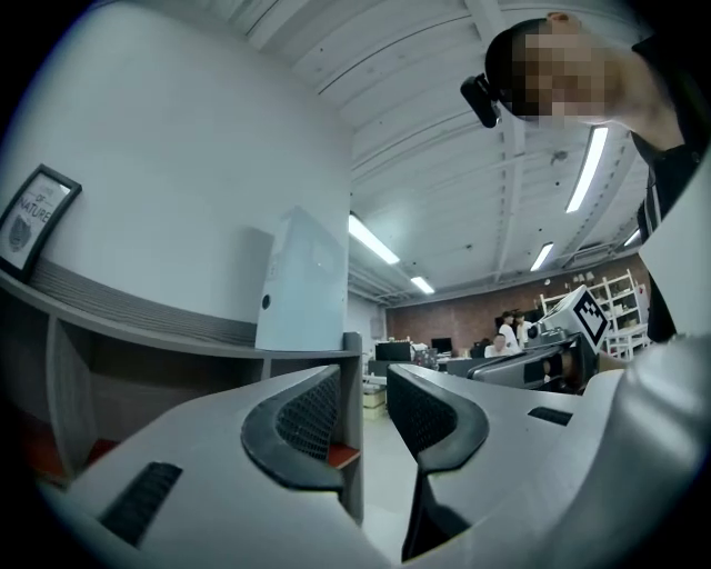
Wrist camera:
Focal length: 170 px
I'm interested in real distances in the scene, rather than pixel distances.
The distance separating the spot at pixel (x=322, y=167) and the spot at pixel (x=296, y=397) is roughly 0.9 m.
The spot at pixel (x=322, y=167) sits 0.7 m from the camera.
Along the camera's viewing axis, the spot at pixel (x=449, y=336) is 4.2 m out.
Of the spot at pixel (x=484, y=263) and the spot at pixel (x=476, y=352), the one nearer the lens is the spot at pixel (x=476, y=352).
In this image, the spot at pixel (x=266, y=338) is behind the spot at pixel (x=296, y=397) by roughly 0.2 m.
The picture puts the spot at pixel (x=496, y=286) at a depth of 3.8 m.
